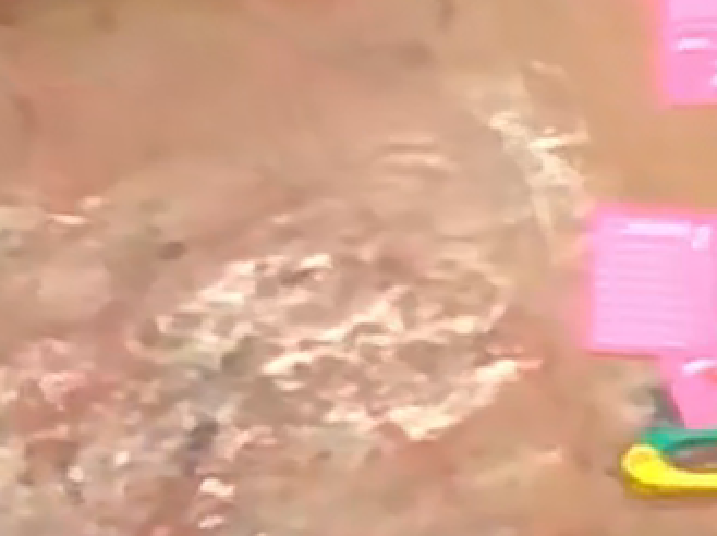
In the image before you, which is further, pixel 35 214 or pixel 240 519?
pixel 35 214

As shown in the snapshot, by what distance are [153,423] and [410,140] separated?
13.6cm

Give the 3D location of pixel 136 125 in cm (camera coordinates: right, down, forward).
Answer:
(-8.0, -5.2, 62.0)

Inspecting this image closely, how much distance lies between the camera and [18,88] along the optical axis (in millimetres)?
633

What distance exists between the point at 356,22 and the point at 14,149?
132 mm

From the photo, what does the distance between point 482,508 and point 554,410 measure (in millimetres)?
41

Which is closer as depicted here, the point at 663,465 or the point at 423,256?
the point at 663,465

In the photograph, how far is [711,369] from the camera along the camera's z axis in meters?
0.54

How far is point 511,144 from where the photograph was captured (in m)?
0.60

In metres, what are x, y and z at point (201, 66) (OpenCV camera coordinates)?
(-0.058, -0.075, 0.635)

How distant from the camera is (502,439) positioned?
0.54 metres

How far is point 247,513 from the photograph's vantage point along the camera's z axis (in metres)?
0.54

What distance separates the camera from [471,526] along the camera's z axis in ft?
1.73

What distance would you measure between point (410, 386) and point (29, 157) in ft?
0.55

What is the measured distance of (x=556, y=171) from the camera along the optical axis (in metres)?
0.59

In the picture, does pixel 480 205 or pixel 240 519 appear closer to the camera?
pixel 240 519

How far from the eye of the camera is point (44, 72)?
63.6 centimetres

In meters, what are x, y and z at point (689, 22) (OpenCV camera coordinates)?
(0.122, -0.091, 0.619)

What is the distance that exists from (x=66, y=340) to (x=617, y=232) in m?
0.19

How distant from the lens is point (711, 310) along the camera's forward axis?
553mm

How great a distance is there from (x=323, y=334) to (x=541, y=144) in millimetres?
104
